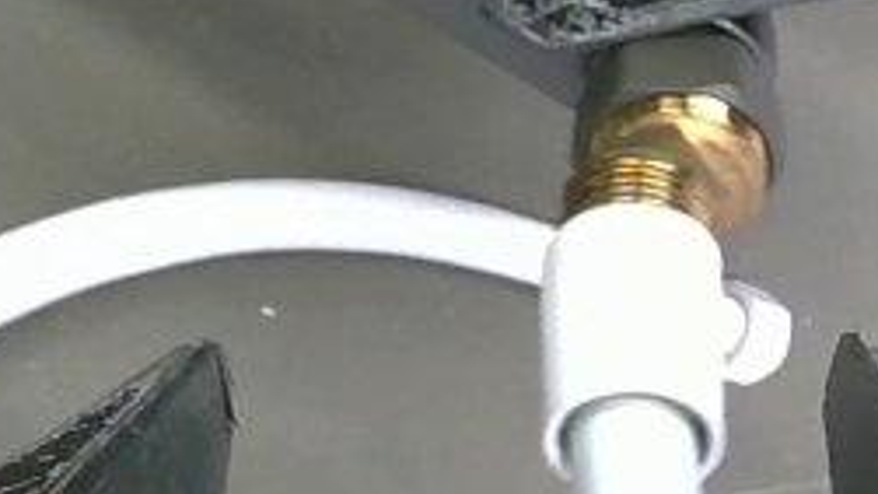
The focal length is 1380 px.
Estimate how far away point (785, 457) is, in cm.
37.0
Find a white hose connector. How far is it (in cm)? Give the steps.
Position in the image: (631, 275)
Endpoints: (543, 339), (718, 339)
Apparent size = 718 − 543 = 175 px
Actual size ≈ 2.0 cm
Depth = focal length × actual size / apparent size = 1380 × 2.0 / 175 = 15.8 cm
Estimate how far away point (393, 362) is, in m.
0.295
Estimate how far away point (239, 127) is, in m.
0.276
